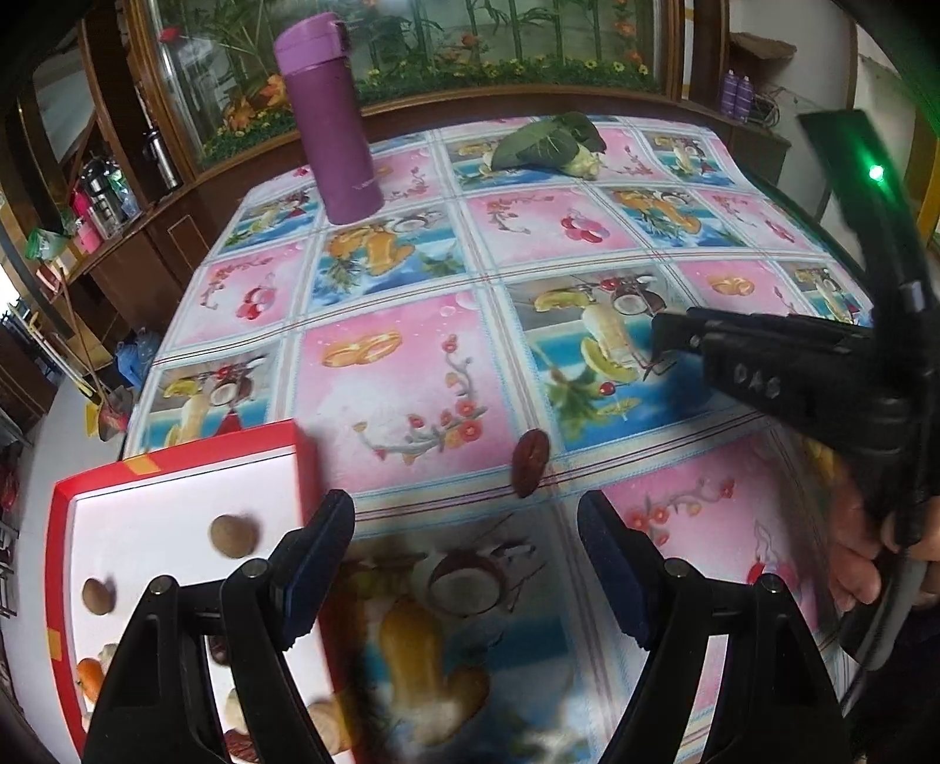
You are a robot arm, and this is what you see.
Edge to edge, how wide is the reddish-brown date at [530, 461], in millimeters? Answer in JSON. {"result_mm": 17}
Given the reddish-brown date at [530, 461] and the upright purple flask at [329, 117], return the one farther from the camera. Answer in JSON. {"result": "upright purple flask"}
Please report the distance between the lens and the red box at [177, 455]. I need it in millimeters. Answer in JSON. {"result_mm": 158}
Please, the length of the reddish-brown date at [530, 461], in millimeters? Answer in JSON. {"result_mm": 33}
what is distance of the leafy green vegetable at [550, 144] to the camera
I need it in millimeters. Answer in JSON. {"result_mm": 321}
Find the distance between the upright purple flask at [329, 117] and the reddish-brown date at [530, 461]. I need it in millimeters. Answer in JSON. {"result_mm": 323}
